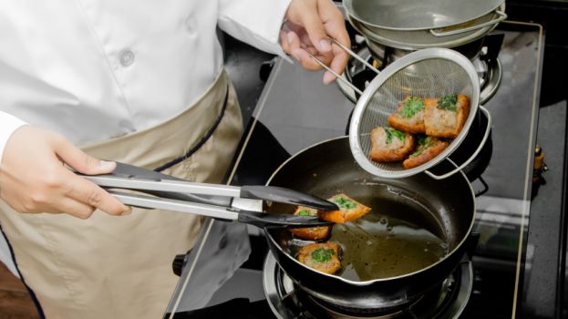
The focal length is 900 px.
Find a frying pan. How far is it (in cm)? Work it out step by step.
Location: (356, 182)
Opposite edges: (269, 206), (466, 242)
Apparent size = √((466 − 269)² + (242 − 206)²) = 200 px
Actual size ≈ 22.0 cm
Distance from the camera = focal length × actual size / apparent size = 900 × 22.0 / 200 = 99.0 cm
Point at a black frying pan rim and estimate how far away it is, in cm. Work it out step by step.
Location: (374, 280)
Opposite edges: (264, 229), (467, 240)
Apparent size = √((467 − 264)² + (240 − 229)²) = 203 px
Actual size ≈ 19.0 cm
Distance from the camera = focal length × actual size / apparent size = 900 × 19.0 / 203 = 84.2 cm
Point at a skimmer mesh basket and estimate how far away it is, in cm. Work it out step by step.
Location: (403, 86)
Opposite edges: (353, 154), (462, 56)
Apparent size = √((462 − 353)² + (154 − 56)²) = 147 px
Actual size ≈ 16.8 cm
Distance from the camera = focal length × actual size / apparent size = 900 × 16.8 / 147 = 102.9 cm
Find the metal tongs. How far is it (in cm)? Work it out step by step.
Location: (208, 197)
Opposite edges: (82, 175), (337, 208)
Apparent size = √((337 − 82)² + (208 − 175)²) = 257 px
Actual size ≈ 25.2 cm
Distance from the camera = focal length × actual size / apparent size = 900 × 25.2 / 257 = 88.2 cm
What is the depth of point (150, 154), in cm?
108.7
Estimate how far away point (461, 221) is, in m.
0.97
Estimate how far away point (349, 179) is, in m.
1.06
